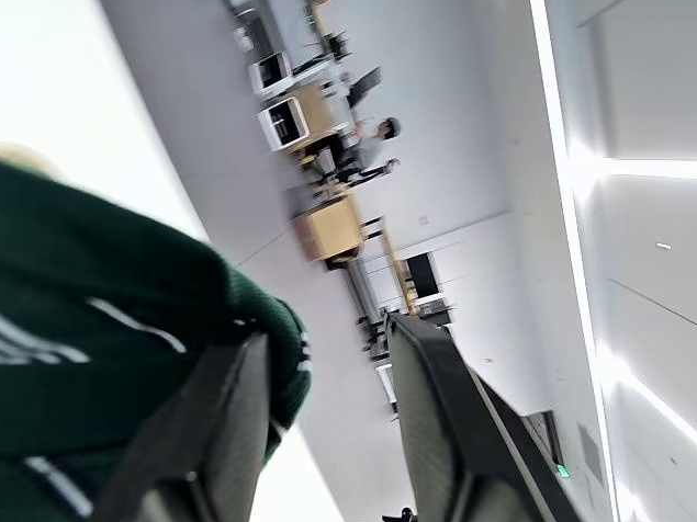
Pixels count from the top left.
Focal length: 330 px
Where along the depth axis is the spot at pixel column 253, row 393, counting from the camera? 3.0 inches.
Report the depth value at the T-shirt near column 130, row 316. 4.3 inches.
Find out if the spot at pixel column 14, row 472 is farther than 7.4 inches from the camera No.
The spot at pixel column 117, row 308 — depth? 4.3 inches.
What's the distance from my viewpoint to the spot at pixel column 48, row 216? 4.4 inches.
